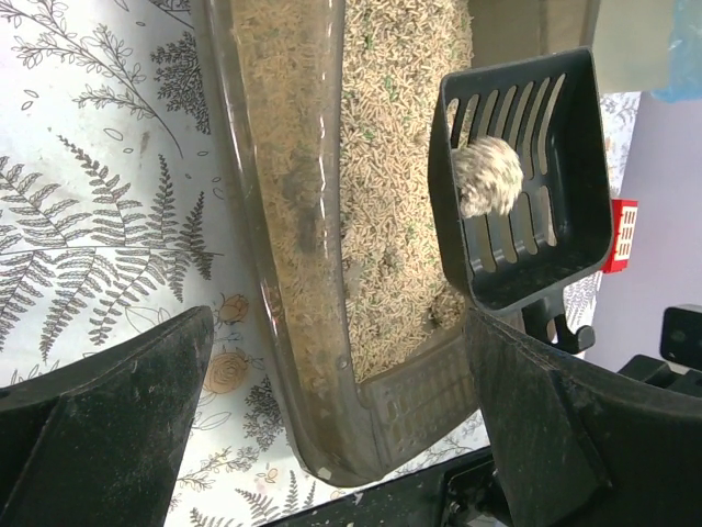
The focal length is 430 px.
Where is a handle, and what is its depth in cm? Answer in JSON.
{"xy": [550, 307], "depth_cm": 21.9}
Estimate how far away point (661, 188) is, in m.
0.632
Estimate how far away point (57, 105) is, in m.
0.186
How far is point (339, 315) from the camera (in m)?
0.194
